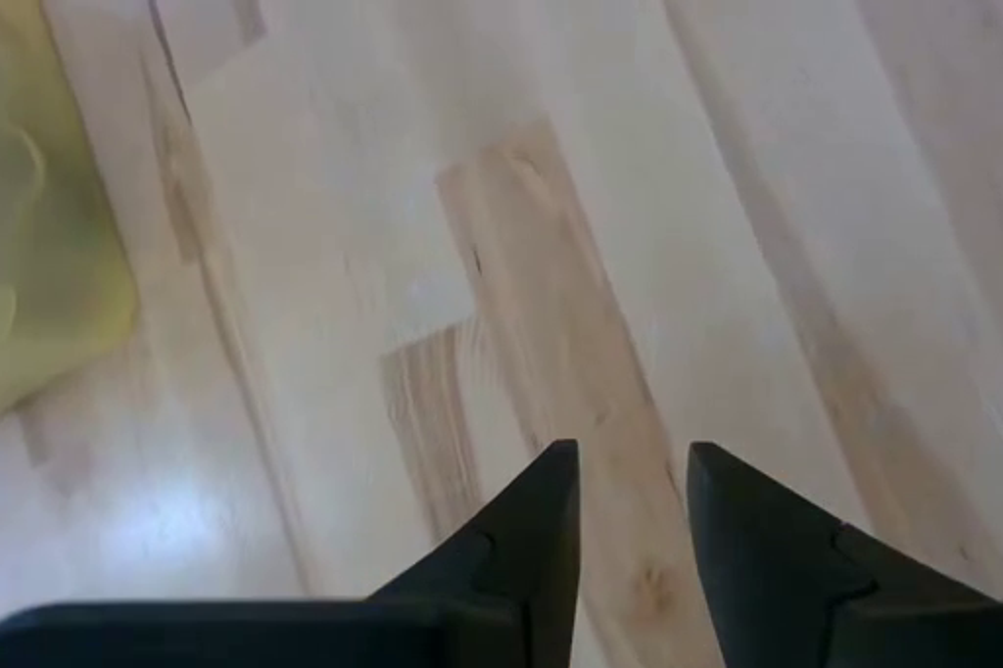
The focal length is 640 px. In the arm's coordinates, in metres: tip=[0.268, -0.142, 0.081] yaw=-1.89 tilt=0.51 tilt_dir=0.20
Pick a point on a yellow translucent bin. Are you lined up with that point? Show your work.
Yellow translucent bin: at (38, 281)
Spot straight below the gripper: (685, 447)
Gap right in the picture: about -0.212 m
Gap up in the picture: about 0.055 m
Picture right, in the arm's axes = (cos(yaw), sin(yaw)) = (cos(-1.89), sin(-1.89)) = (-0.314, -0.949)
Picture up, in the arm's axes = (-sin(yaw), cos(yaw)) = (0.949, -0.314)
Move = gap right * picture right + gap up * picture up = -0.212 * (-0.314, -0.949) + 0.055 * (0.949, -0.314) = (0.119, 0.184) m
Target = tip + move = (0.268, -0.142) + (0.119, 0.184) = (0.387, 0.042) m
Distance to move = sqrt(0.119^2 + 0.184^2) = 0.219 m
Lined up (within 0.02 m)? 0.219 >= 0.02, so no
